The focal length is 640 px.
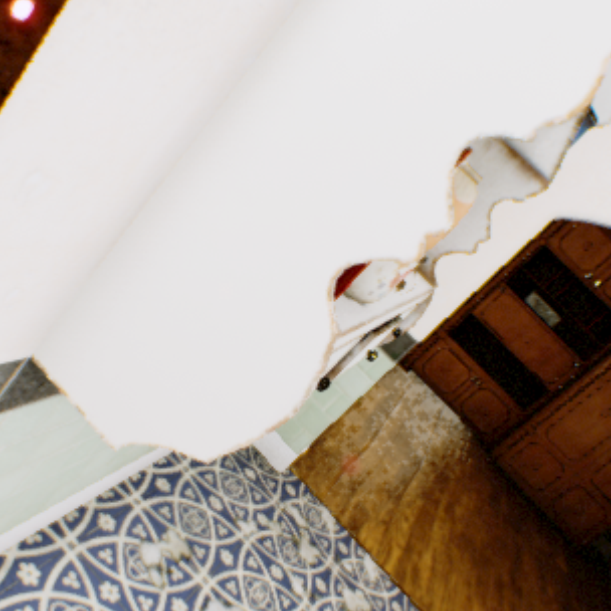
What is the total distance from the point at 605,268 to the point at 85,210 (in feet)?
22.5

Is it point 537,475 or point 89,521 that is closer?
point 89,521

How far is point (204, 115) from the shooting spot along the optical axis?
0.94 metres

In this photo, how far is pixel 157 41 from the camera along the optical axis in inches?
29.1

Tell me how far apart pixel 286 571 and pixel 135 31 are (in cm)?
284

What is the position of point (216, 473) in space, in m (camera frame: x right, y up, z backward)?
(-0.47, -0.88, -3.25)

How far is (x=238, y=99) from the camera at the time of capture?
946 mm

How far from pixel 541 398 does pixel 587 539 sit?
5.14ft

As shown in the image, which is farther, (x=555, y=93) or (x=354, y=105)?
(x=354, y=105)

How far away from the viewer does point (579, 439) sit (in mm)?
6779

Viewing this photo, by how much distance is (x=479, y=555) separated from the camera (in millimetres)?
4924

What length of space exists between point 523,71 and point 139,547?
2285 millimetres

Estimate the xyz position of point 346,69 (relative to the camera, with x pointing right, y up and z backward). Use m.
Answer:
(0.05, 0.31, -0.90)

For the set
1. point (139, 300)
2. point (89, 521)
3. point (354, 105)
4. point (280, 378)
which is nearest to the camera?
point (354, 105)

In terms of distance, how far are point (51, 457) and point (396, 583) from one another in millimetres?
2687

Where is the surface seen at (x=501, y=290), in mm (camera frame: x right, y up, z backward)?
(2118, 126, -7160)

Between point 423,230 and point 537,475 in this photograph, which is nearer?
point 423,230

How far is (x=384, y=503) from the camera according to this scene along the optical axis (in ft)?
14.5

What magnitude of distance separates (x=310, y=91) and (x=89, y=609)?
1948 millimetres

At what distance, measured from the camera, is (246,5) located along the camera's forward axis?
82cm

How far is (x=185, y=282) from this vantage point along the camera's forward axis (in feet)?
3.26

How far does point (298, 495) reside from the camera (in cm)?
367

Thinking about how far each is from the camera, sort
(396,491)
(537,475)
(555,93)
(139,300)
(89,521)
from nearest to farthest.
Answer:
1. (555,93)
2. (139,300)
3. (89,521)
4. (396,491)
5. (537,475)
